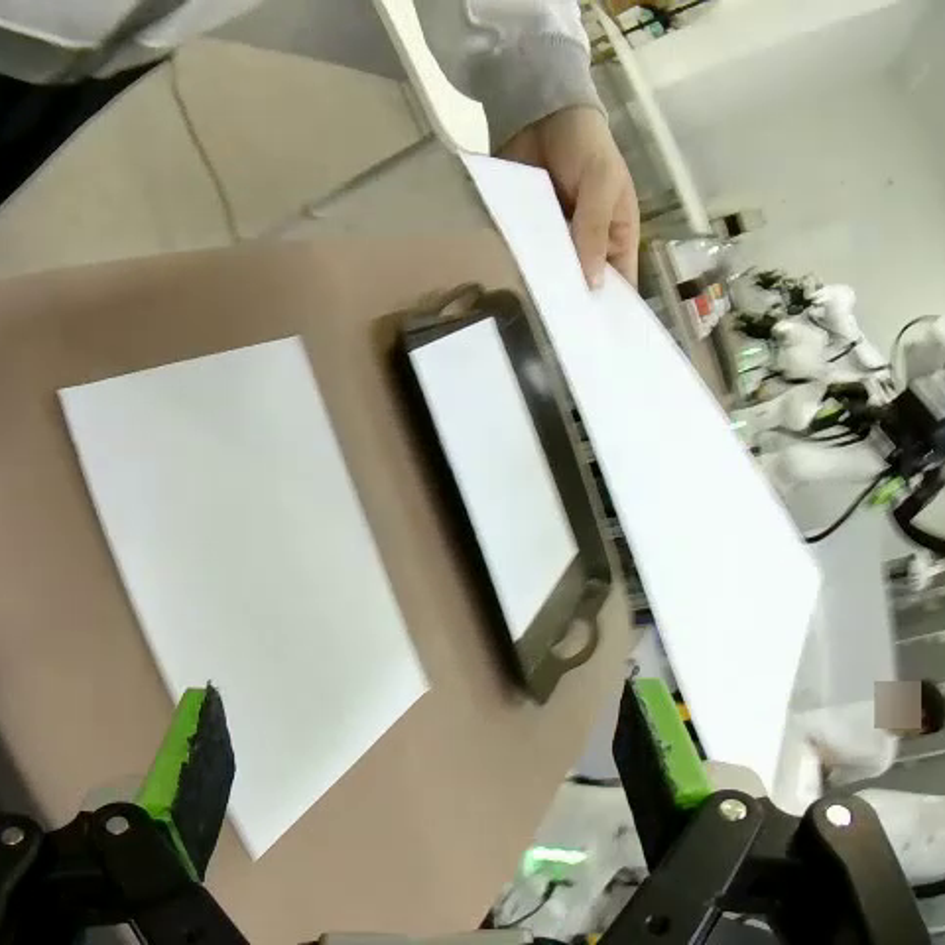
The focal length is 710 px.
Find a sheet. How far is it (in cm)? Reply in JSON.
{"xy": [479, 412], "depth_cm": 71.0}
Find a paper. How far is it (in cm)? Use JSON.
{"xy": [217, 477], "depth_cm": 43.1}
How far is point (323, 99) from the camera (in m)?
2.29
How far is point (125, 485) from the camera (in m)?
0.38
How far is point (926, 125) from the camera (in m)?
3.35
